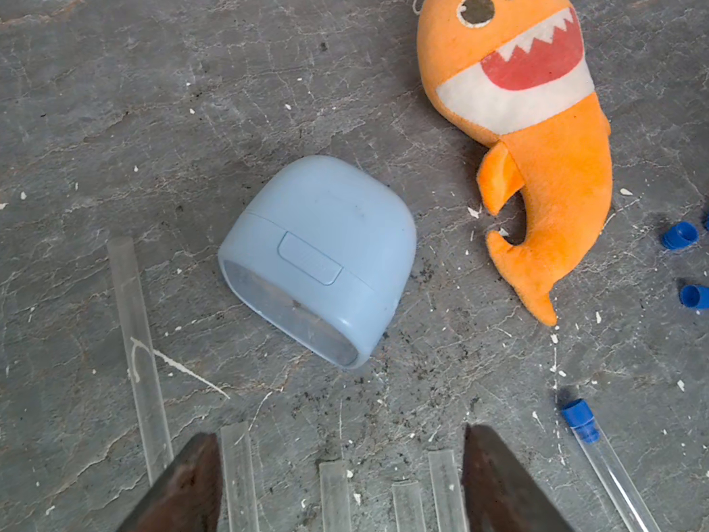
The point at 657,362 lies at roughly 31.9 cm from the camera.
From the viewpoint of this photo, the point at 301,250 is 20.7 cm away.
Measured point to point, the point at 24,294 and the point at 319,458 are 20.3 cm apart.
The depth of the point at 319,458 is 27.7 cm.
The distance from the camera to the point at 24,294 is 28.0 cm.
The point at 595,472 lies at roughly 29.3 cm from the camera.
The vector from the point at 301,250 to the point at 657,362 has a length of 26.0 cm.
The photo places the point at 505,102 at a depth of 28.7 cm.
